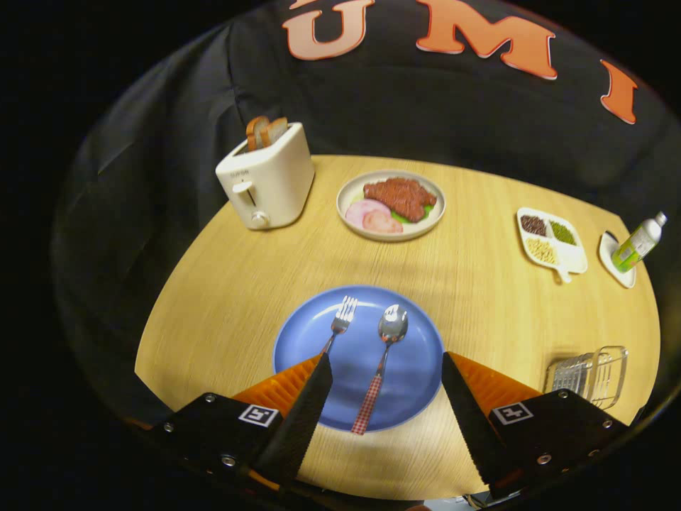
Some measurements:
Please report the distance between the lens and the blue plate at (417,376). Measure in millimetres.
225 millimetres
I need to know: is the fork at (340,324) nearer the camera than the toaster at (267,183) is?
Yes
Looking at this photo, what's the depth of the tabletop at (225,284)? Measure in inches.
15.0 inches
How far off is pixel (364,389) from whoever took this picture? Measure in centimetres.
23.0 centimetres
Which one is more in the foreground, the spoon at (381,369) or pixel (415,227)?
The spoon at (381,369)
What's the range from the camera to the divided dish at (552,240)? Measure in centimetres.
30.1 centimetres
